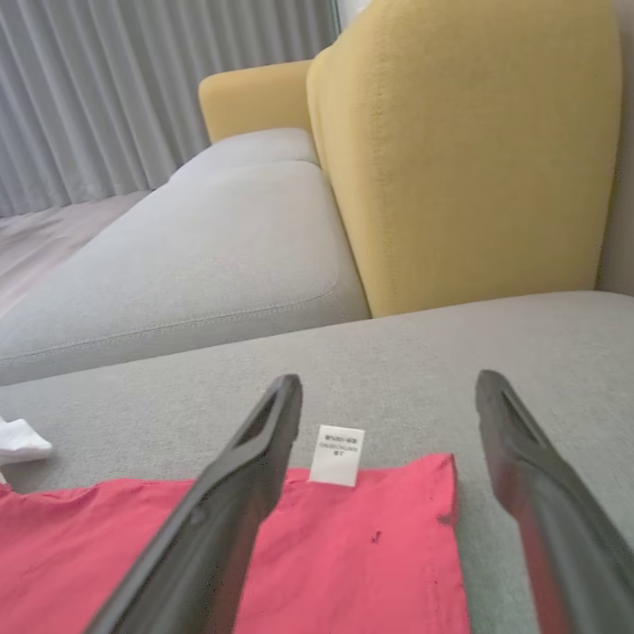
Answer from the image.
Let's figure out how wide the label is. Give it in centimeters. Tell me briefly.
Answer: That'd be about 2.6cm.
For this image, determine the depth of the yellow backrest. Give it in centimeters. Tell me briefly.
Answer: Roughly 43.0cm from the viewpoint.
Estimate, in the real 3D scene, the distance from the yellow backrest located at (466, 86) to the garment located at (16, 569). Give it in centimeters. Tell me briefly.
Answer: approx 51.4cm
